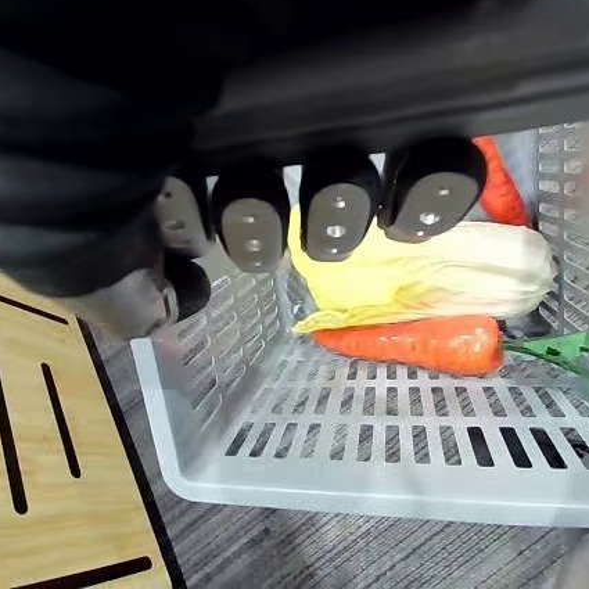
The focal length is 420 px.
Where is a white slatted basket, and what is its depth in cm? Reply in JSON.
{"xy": [403, 464], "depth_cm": 23.3}
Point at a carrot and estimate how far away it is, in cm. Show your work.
Location: (410, 344)
Edge pixels: (320, 346), (499, 346)
Apparent span = 499 - 320 = 179 px
True span ≈ 12.6 cm
Distance from the camera = focal length · true span / apparent span = 420 · 12.6 / 179 = 29.6 cm
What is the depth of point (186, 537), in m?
0.729
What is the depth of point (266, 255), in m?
0.104
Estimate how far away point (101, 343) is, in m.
0.970
